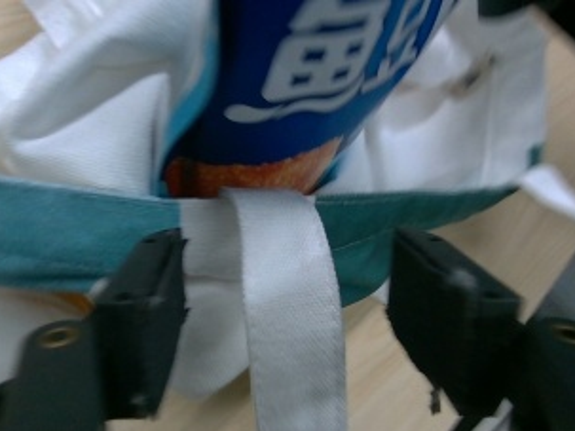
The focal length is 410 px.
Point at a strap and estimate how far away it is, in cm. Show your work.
Pixel: (293, 321)
Edge pixels: (247, 327), (341, 313)
Size in the image = sqrt((341 - 247)**2 + (327 - 313)**2) = 95 px
True size ~ 2.1 cm
Distance from the camera = focal length * true size / size in the image = 410 * 2.1 / 95 = 9.1 cm
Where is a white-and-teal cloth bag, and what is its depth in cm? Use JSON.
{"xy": [44, 145], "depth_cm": 17.4}
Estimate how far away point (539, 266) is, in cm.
31.0
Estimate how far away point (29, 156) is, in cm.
17.3
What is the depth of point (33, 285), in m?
0.16
